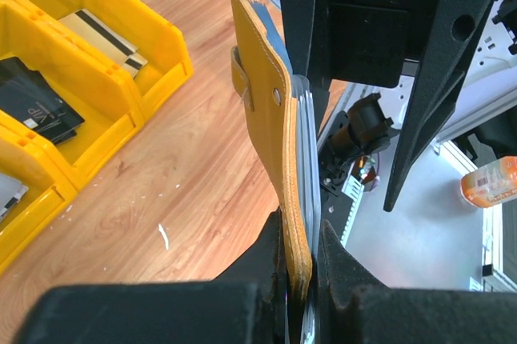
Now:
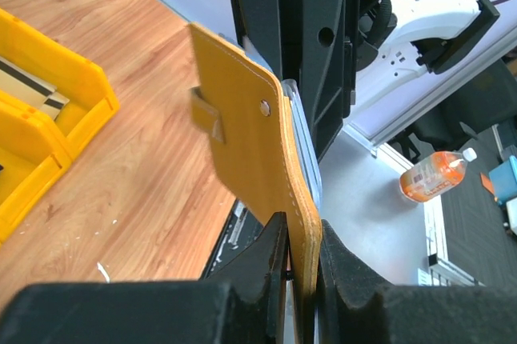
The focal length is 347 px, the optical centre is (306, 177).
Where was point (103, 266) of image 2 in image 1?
[163, 227]
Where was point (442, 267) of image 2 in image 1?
[497, 280]
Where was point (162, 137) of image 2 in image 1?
[229, 107]
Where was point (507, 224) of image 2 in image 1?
out of view
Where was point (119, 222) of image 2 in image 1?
[182, 187]
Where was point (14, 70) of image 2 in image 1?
[101, 27]
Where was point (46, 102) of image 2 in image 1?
[126, 61]
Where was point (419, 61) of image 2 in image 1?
[512, 49]
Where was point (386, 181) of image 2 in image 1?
[446, 180]
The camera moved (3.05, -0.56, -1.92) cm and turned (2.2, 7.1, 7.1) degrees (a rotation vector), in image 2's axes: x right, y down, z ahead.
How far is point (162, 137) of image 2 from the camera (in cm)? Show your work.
Same point in image 1: (229, 107)
Lens distortion: small
Without the rotation = (229, 107) rotated by (-2.2, -7.1, -7.1) degrees = (176, 131)
Disparity in x = 176 - 162 = 14 px
Pixels from centre = 176 - 306 = -130 px
Depth = (focal length * move right - pixels from centre * move ahead) / disparity = (347 * 3.05 - (-130) * (-1.92)) / 14 = (1058.35 - 249.6) / 14 = 808.75 / 14 = 57.8 cm
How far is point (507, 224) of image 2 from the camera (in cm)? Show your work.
Same point in image 1: out of view, so can't triangulate
Depth ~ 366.9 cm
